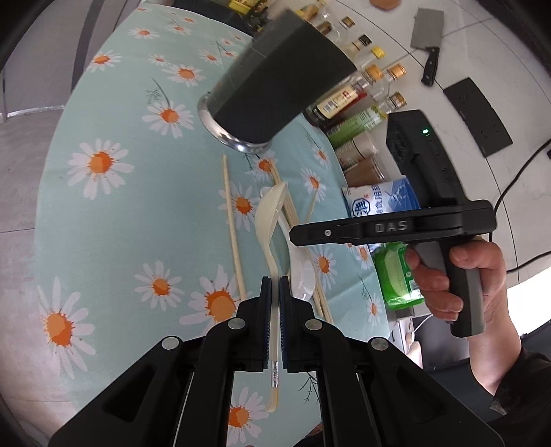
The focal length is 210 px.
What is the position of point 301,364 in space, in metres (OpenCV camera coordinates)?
(0.009, 0.048, 0.065)

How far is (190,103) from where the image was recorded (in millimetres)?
213

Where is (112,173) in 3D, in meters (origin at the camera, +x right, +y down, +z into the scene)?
(-0.135, -0.047, 0.131)

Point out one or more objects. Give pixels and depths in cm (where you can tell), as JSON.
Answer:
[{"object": "cleaver", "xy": [427, 45]}, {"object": "cream spoon", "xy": [271, 220], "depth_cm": 12.7}, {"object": "tablecloth", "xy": [113, 223], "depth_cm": 12.4}]

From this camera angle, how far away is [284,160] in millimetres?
298

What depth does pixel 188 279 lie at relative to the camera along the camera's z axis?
0.153 metres

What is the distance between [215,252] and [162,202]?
2.49 inches

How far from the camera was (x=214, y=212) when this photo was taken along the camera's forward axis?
0.191 meters

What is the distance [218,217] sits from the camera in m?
0.192

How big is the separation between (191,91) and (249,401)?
1.155ft

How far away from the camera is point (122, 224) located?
5.07 inches

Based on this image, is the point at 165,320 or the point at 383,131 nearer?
the point at 165,320

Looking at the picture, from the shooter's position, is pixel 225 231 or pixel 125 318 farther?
pixel 225 231

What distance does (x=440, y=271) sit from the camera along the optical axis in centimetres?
13.7

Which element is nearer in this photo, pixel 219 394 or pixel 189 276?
pixel 219 394

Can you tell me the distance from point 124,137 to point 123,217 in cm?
8.1

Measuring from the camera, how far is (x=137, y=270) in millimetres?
128

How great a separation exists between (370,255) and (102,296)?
0.409 m
